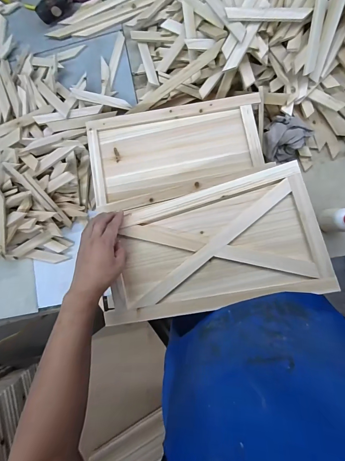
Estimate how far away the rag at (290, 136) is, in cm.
67.1
